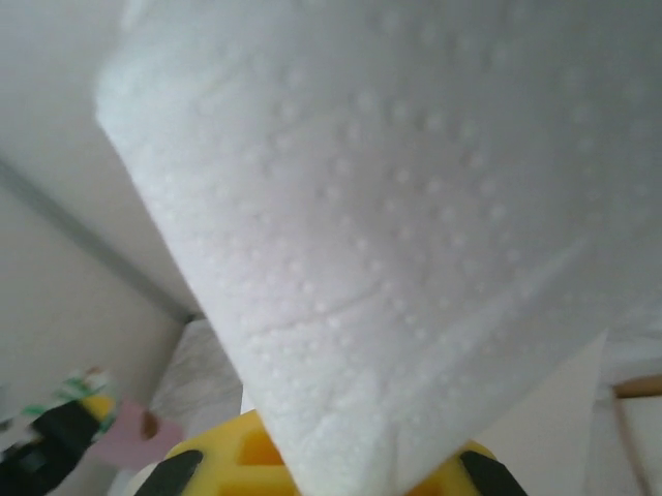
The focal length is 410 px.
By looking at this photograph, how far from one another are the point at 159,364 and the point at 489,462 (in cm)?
110.1

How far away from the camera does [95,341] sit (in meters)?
0.906

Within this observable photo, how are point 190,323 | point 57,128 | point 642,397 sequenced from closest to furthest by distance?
point 642,397 < point 57,128 < point 190,323

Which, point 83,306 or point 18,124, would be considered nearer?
point 18,124

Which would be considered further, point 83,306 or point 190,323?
point 190,323

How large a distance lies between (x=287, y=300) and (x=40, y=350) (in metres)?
0.969

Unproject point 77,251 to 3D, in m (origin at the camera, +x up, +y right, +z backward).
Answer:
(0.000, -0.573, -0.912)

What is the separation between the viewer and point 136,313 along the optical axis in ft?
3.293

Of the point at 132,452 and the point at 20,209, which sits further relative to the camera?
the point at 20,209

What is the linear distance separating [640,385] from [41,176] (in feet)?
3.417

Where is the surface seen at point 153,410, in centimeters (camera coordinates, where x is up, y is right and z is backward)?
(-35.7, -39.7, -90.5)

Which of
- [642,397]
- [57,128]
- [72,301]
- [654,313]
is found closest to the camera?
[642,397]

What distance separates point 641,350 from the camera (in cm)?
49.6

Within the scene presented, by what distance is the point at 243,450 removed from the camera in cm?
6.9

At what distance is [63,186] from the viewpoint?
32.55 inches

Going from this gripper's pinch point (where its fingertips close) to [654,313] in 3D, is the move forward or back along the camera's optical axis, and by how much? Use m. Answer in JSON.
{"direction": "forward", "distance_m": 0.424}

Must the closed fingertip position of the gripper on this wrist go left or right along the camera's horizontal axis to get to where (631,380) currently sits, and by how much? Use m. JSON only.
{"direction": "right", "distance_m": 0.358}

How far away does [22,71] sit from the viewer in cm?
62.7

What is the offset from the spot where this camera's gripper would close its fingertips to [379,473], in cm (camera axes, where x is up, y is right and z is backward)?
(0.4, 0.6, 3.6)

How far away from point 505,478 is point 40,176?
996 millimetres

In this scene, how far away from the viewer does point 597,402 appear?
1.590 ft

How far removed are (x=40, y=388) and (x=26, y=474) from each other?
0.483m

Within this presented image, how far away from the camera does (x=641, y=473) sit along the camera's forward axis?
1.321 feet

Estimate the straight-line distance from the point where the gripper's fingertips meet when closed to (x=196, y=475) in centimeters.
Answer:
4.1

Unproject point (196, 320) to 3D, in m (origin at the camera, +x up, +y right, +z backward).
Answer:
(-0.182, -0.353, -1.064)

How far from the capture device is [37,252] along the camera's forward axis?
842 mm

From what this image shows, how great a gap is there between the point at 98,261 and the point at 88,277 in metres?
0.046
